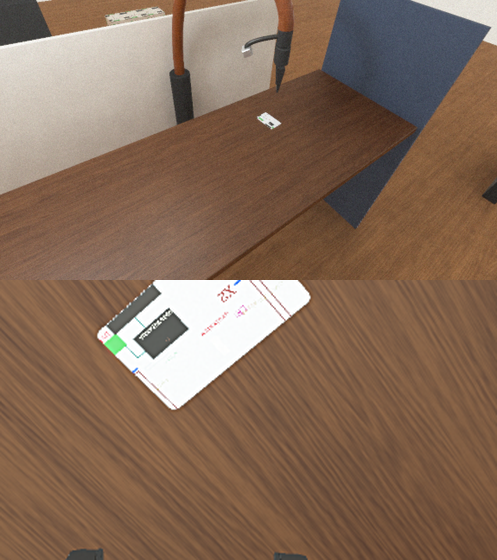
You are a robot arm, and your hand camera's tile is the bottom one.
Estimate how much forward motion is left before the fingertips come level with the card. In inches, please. 6.1
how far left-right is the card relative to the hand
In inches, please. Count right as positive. 0.2
